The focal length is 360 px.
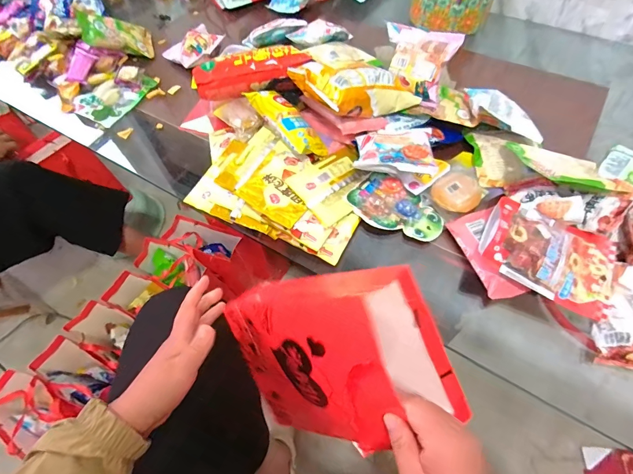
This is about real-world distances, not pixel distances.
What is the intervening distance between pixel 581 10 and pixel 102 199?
3.691 feet

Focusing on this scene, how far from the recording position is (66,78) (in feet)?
2.506

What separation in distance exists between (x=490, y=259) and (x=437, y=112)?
11.54 inches

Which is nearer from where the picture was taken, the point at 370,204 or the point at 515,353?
the point at 370,204

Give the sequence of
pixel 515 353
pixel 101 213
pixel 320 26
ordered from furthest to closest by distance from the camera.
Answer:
1. pixel 515 353
2. pixel 101 213
3. pixel 320 26

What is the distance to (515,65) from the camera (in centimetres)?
91.0

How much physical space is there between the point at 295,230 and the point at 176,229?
473 mm

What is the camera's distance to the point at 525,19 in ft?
2.719

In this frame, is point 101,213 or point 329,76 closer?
point 329,76

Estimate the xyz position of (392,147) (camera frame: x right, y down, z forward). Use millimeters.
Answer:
(112, -132, 523)

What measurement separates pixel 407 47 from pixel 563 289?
46.3 centimetres

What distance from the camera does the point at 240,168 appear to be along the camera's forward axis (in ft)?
1.905

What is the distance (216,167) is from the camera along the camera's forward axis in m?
0.624

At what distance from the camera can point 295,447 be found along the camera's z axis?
0.783 m

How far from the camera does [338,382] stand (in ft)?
1.173

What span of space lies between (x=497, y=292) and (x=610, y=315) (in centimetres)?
12.9

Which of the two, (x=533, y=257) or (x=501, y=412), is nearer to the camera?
(x=533, y=257)

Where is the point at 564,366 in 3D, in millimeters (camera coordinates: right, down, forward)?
(594, 311, 851)

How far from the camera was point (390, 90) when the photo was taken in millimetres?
587

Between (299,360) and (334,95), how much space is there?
0.380 metres

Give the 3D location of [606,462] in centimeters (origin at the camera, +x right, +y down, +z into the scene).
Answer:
(61.8, 48.2, 75.8)

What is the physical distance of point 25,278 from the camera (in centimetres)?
110.1

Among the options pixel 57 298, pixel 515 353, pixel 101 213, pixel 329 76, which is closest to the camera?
pixel 329 76
